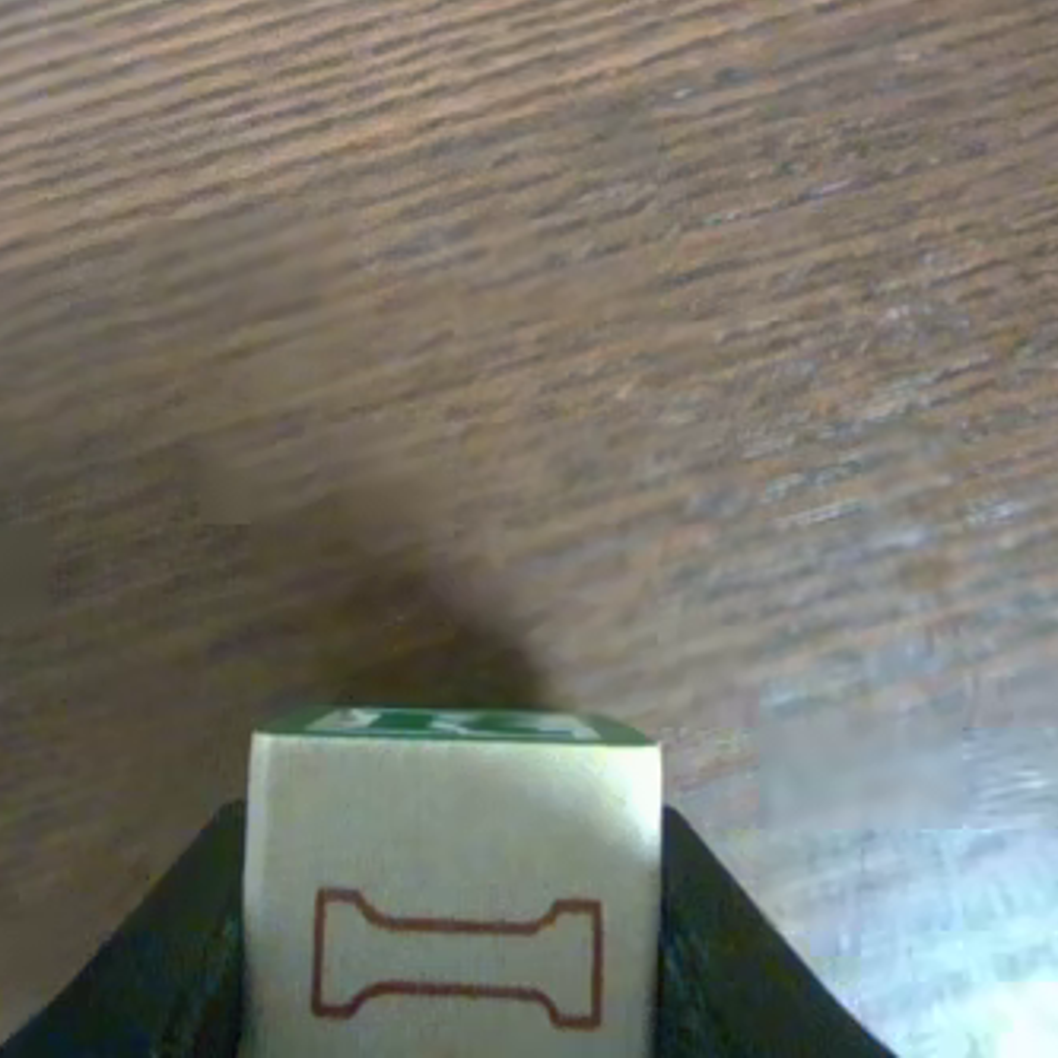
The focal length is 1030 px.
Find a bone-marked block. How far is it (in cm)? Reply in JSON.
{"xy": [449, 868], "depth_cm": 7.4}
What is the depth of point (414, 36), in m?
0.118
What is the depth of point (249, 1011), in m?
0.073
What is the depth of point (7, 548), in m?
0.112
